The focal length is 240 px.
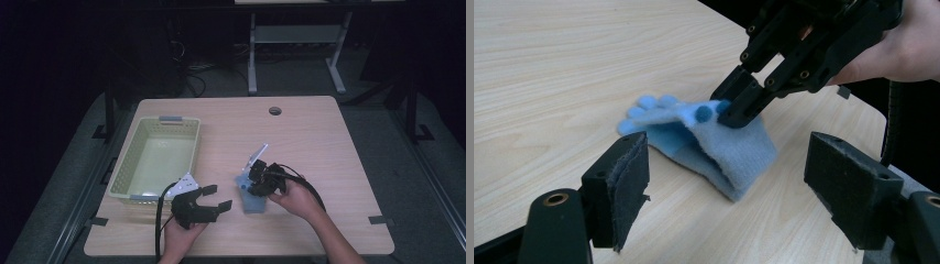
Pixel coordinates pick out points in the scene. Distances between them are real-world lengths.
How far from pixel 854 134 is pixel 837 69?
0.24 m

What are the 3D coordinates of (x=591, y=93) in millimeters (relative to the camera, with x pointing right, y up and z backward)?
(-110, 36, -229)

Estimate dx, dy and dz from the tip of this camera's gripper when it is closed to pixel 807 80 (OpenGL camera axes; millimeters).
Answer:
(50, 37, -30)

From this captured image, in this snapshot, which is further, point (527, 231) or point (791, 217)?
point (791, 217)

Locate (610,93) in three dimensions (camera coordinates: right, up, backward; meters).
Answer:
(-0.096, 0.039, -0.239)

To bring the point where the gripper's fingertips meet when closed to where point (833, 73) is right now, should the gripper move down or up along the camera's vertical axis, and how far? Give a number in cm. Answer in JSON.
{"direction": "up", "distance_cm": 4.2}

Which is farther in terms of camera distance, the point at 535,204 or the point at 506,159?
the point at 506,159

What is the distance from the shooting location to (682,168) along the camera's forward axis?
7.90 inches

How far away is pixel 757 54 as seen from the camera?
18.1 centimetres

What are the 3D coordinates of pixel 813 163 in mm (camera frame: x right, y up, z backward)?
(43, -13, -95)

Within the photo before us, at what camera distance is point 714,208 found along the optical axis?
18.3 centimetres

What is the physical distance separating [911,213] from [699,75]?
0.920 ft

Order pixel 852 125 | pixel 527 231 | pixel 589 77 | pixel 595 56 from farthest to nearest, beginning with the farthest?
pixel 852 125 → pixel 595 56 → pixel 589 77 → pixel 527 231

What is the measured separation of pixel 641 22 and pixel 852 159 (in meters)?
0.38

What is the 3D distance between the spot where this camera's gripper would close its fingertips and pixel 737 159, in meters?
0.07

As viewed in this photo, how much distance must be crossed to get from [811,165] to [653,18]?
1.284 ft

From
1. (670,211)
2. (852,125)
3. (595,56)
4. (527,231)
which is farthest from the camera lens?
(852,125)

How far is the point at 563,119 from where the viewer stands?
0.648 feet

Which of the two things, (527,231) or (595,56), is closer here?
(527,231)

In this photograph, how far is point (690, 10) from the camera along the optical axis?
0.49 metres

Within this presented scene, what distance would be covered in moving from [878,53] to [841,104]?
270mm

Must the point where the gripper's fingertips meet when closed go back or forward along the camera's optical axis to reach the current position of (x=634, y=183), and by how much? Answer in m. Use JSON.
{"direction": "back", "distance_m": 0.027}

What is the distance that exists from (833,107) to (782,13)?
0.27 m

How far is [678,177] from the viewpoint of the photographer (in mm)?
193

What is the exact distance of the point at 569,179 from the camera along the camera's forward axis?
16.3cm

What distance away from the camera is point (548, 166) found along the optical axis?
0.541ft
